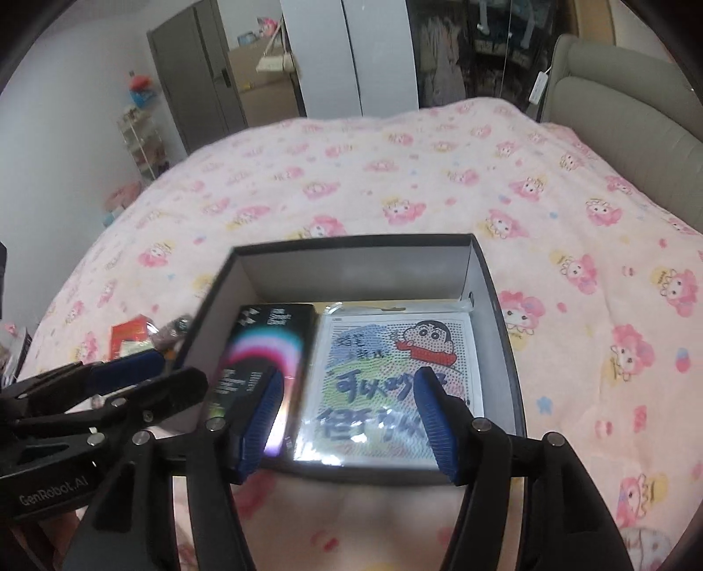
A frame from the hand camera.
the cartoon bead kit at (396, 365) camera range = 25.5cm
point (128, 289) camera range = 43.3cm
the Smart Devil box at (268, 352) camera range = 28.6cm
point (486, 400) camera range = 21.2cm
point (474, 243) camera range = 26.6cm
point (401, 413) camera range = 22.3cm
